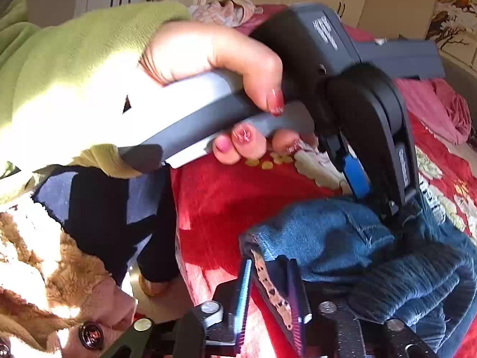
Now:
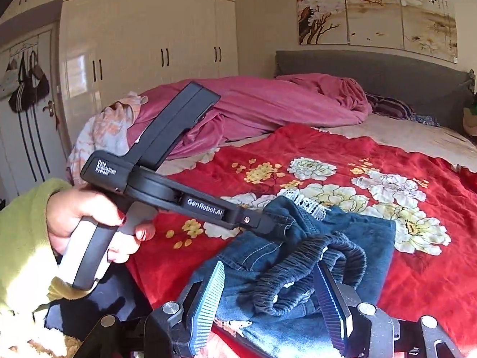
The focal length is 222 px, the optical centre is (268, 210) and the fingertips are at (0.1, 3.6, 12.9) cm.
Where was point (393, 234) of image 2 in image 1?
out of view
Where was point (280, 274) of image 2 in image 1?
[406, 279]
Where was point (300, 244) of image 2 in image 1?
[425, 245]
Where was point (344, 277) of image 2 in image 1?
[444, 309]
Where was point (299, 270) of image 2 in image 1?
[422, 283]
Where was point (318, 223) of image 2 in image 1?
[437, 226]
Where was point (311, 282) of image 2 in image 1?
[424, 303]
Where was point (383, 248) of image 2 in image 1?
out of view
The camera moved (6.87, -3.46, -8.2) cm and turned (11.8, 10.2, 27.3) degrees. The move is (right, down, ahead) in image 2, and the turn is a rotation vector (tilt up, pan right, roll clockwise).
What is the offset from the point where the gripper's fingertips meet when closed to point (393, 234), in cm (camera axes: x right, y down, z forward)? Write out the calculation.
Same point in image 1: out of view, so can't triangulate
Depth ≈ 25.9 cm
Right of the camera ≈ 16.5 cm
Down from the camera ≈ 3.2 cm
From the fingertips = (right, down, depth) − fingertips = (16.5, 3.2, 25.9) − (0.1, 3.6, 12.9) = (16.4, -0.4, 13.0) cm
Would the fingertips close on that exact spot? no
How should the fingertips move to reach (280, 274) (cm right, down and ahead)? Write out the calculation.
Same point in image 1: (406, 279)
Lens distortion: too large to triangulate
Depth ≈ 19.1 cm
Right of the camera ≈ 1.0 cm
Down from the camera ≈ 5.7 cm
From the fingertips = (right, down, depth) − fingertips = (1.0, 5.7, 19.1) − (0.1, 3.6, 12.9) = (0.9, 2.1, 6.2) cm
Would the fingertips close on that exact spot? no
